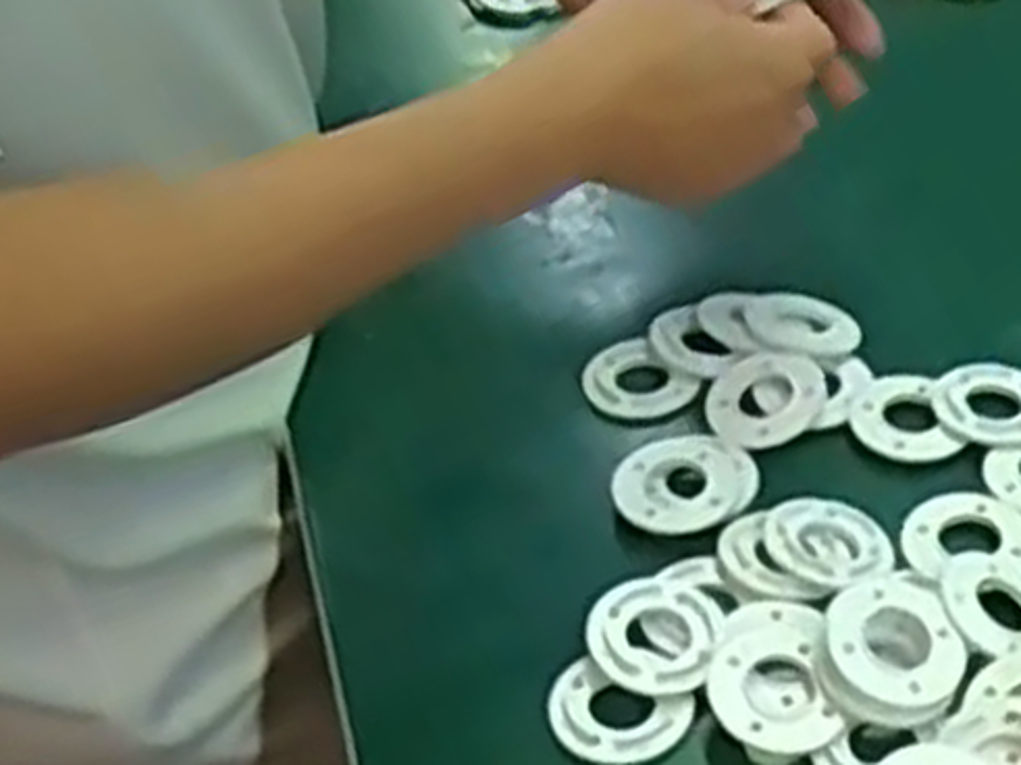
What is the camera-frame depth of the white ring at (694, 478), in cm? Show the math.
Opposite edges: (610, 485), (759, 485)
True size across the view: about 5.3 cm
Apparent size = 759 - 610 = 149 px
Focal length: about 1620 px
Distance = focal length * true size / apparent size = 1620 * 5.3 / 149 = 57.6 cm
